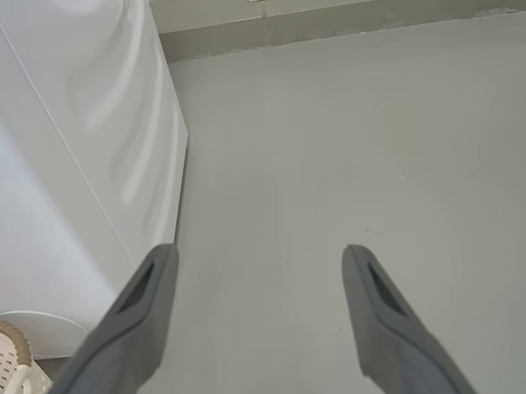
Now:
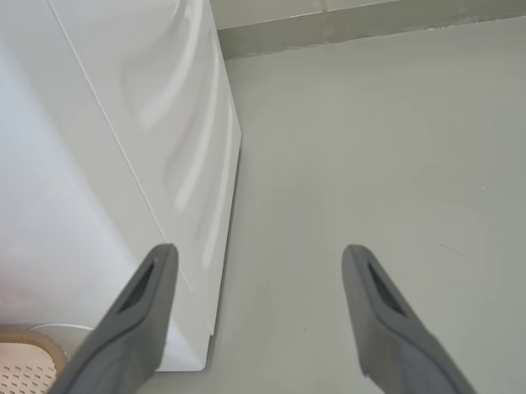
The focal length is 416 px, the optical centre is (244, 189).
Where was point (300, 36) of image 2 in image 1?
[244, 38]
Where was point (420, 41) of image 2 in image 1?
[353, 43]
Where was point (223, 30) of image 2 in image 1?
[166, 34]
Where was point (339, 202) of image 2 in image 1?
[277, 193]
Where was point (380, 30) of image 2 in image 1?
[318, 32]
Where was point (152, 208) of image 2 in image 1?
[99, 202]
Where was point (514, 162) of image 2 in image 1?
[429, 152]
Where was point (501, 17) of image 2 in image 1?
[425, 21]
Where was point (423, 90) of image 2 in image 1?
[355, 89]
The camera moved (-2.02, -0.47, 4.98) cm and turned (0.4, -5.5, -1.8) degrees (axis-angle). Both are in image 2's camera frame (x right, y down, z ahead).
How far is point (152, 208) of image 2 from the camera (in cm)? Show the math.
In image 1: (99, 202)
Lens distortion: small
With the camera's turn undone = (99, 202) rotated by (-0.4, 5.5, 1.8) degrees = (142, 201)
Disparity in x = 142 - 152 = -10 px
Pixels from centre = 142 - 244 = -102 px
Depth = (focal length * move right - pixels from centre * move ahead) / disparity = (416 * (-2.02) - (-102) * 4.98) / (-10) = (-840.32 - (-507.96)) / (-10) = -332.36 / (-10) = 33.2 cm
